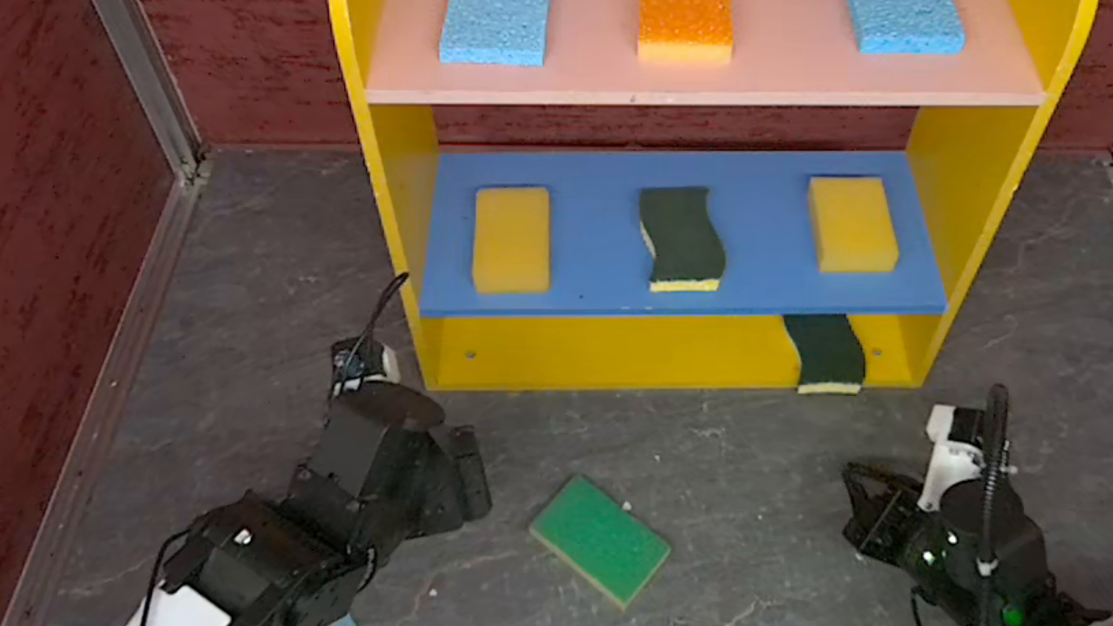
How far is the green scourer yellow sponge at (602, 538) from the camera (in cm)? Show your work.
Real size ~ 11.8 cm
Endpoints: (551, 498), (652, 578)
Size in the image = sqrt((652 - 551)**2 + (578 - 498)**2) = 129 px
Focal length ~ 990 px
Distance = focal length * real size / size in the image = 990 * 11.8 / 129 = 90.6 cm
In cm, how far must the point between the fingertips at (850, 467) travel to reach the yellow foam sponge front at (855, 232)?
21.8
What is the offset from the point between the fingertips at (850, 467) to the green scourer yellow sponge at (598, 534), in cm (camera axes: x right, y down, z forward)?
-23.0, 6.2, 0.3
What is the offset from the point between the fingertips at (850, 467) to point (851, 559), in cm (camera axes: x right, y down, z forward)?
0.4, 8.7, 1.0
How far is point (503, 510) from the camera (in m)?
0.94
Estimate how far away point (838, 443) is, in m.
0.99
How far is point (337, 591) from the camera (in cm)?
55.6
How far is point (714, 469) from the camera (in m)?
0.97
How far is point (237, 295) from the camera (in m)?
1.11
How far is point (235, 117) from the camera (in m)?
1.25
